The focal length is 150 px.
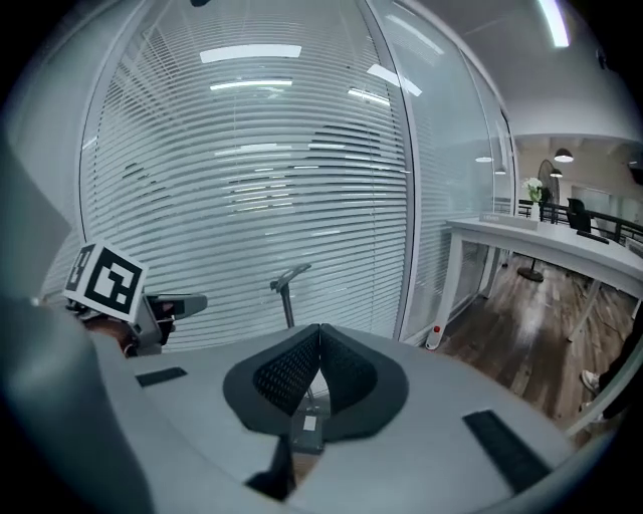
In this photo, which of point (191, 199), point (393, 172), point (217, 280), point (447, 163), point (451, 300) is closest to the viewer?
point (191, 199)

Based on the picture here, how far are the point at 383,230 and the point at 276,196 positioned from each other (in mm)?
337

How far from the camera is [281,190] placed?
0.342 m

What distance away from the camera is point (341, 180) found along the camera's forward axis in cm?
38.2

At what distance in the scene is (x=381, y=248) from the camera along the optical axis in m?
0.484

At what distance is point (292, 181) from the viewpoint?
1.132 ft

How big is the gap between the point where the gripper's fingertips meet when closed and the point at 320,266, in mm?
318

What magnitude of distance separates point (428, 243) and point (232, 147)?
73.6cm

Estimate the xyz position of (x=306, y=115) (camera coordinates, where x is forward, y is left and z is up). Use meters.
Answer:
(0.308, 0.041, 0.357)

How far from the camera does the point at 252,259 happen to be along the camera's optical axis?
1.172 ft

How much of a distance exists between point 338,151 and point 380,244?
0.310 metres

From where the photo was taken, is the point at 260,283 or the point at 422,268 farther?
the point at 422,268

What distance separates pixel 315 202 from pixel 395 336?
70.3cm

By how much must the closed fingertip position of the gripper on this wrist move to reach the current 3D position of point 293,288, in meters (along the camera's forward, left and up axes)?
(0.306, 0.074, -0.042)

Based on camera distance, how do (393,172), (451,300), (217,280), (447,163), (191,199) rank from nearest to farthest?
(191,199)
(217,280)
(393,172)
(447,163)
(451,300)

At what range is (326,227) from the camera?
0.403m

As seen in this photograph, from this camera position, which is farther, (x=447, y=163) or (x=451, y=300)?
(x=451, y=300)

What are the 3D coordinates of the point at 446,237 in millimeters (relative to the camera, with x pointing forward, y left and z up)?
(597, -583, 81)

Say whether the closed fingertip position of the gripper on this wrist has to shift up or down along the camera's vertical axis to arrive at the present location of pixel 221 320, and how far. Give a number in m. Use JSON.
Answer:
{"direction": "down", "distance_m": 0.134}

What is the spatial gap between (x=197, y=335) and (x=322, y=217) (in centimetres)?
50.5

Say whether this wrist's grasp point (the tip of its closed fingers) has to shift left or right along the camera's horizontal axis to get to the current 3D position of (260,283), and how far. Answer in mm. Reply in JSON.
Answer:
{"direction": "left", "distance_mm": 156}

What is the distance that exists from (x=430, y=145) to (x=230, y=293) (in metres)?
0.863

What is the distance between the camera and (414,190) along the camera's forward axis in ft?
1.485

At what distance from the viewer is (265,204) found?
337 millimetres

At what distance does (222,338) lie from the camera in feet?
1.219

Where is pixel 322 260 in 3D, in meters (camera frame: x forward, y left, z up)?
(0.421, 0.002, -0.017)

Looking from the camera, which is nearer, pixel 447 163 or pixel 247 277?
pixel 247 277
